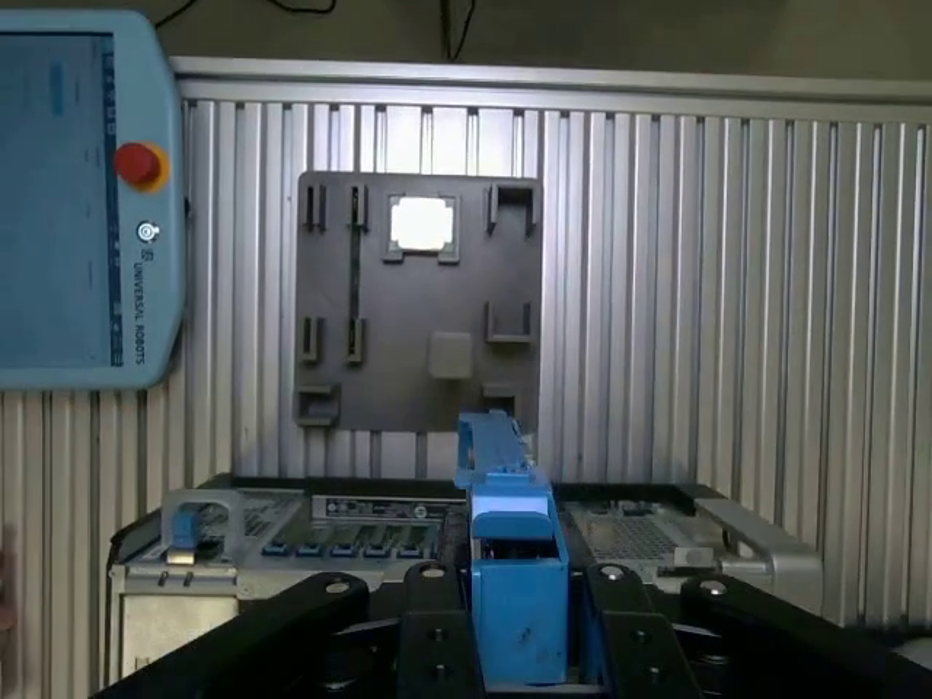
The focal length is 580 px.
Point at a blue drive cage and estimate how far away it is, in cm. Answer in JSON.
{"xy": [519, 546], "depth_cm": 12.2}
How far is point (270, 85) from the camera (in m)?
0.481
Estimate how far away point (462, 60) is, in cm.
128.0
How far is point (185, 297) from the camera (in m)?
0.483
